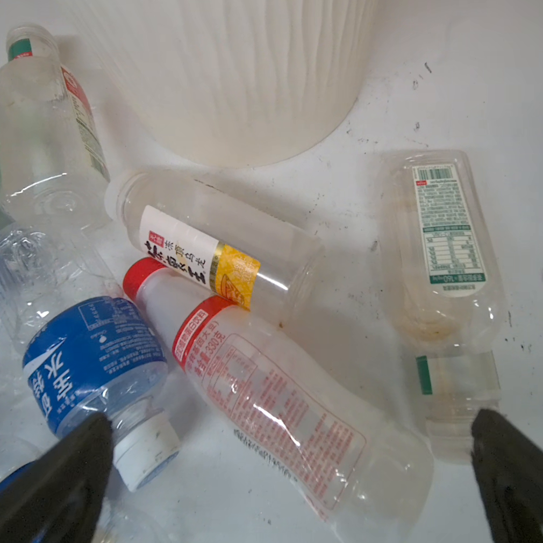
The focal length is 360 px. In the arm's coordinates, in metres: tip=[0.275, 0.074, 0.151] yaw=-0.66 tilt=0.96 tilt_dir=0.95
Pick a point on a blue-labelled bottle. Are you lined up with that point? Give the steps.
Blue-labelled bottle: pixel (85, 340)
Where the gripper would land, going straight down: (298, 432)
Gap right in the picture ≈ -0.112 m
Gap up in the picture ≈ 0.040 m
Picture right, in the arm's axes = (cos(yaw), sin(yaw)) = (cos(-0.66), sin(-0.66)) = (0.790, -0.613)
Picture up, in the arm's axes = (-sin(yaw), cos(yaw)) = (0.613, 0.790)
Move = gap right * picture right + gap up * picture up = -0.112 * (0.790, -0.613) + 0.040 * (0.613, 0.790) = (-0.064, 0.100) m
Target = tip + move = (0.275, 0.074) + (-0.064, 0.100) = (0.211, 0.174) m
Distance to move = sqrt((-0.064)^2 + 0.100^2) = 0.119 m
Lined up (within 0.02 m)? 0.119 >= 0.02, so no
